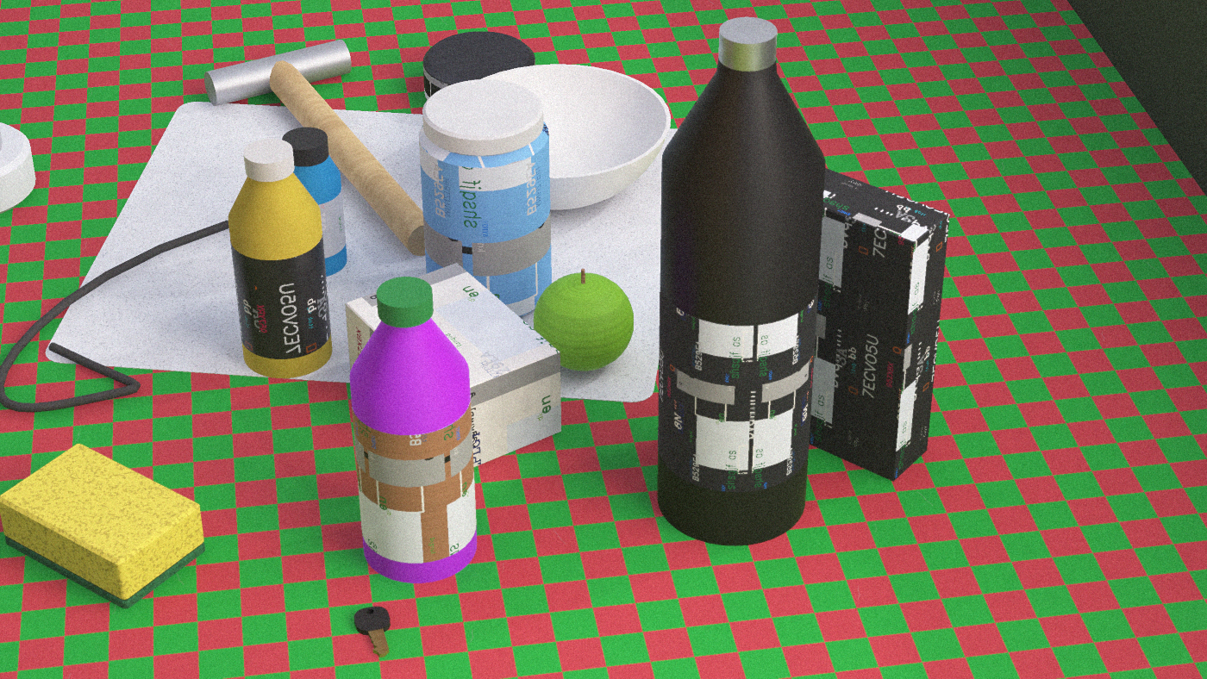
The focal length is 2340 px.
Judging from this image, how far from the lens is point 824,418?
1.411m

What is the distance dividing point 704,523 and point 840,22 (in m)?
0.663

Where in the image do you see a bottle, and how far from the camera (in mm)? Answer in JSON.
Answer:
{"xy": [413, 441], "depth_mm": 1268}

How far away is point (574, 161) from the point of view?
170.0 cm

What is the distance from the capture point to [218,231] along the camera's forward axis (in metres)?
1.628

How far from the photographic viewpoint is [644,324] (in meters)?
1.536

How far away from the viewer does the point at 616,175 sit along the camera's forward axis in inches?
63.11

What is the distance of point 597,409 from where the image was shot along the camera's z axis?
1460 mm

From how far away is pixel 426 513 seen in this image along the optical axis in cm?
129.8

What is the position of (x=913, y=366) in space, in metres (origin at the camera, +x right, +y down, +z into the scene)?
(0.181, 0.016, 1.362)

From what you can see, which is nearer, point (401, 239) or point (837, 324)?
point (837, 324)

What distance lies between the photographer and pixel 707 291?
1256 millimetres

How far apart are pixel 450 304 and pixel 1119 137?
57.2 cm

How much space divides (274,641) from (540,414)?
23.1 centimetres

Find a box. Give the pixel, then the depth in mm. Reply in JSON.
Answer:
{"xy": [876, 325], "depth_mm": 1349}

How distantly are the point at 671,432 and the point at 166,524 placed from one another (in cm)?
28.9

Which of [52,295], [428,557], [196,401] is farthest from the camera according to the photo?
[52,295]

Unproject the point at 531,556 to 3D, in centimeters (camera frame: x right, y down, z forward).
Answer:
(-4.1, 12.5, 134.5)

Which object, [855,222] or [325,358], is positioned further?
[325,358]
